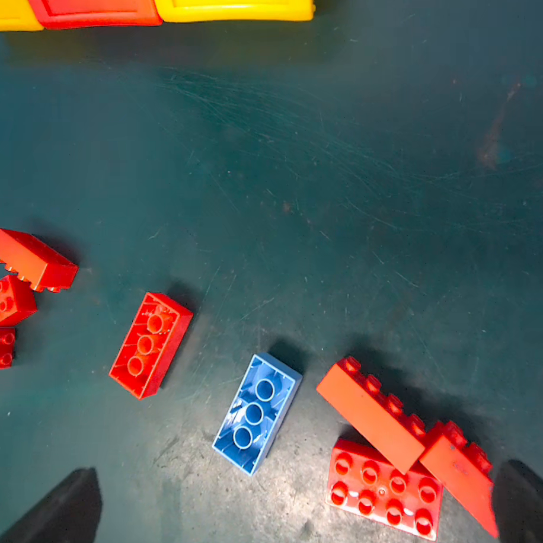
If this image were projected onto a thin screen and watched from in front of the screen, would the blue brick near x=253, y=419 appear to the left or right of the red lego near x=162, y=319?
right
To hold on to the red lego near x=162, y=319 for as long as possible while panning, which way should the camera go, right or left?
left
